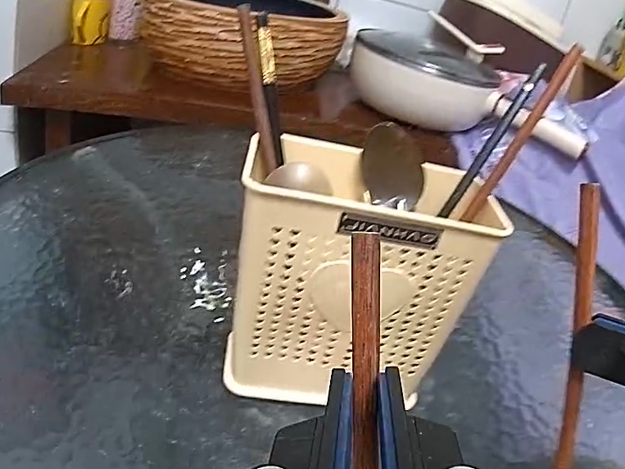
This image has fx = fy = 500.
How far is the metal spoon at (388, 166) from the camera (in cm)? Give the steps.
Real size ≈ 3.6 cm
Opposite edges: (360, 166), (423, 166)
Apparent size = 423 − 360 = 63 px
Depth = focal length × real size ÷ apparent size = 500 × 3.6 ÷ 63 = 28.6 cm
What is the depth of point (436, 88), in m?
0.79
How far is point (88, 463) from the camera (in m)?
0.24
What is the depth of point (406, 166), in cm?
28.7
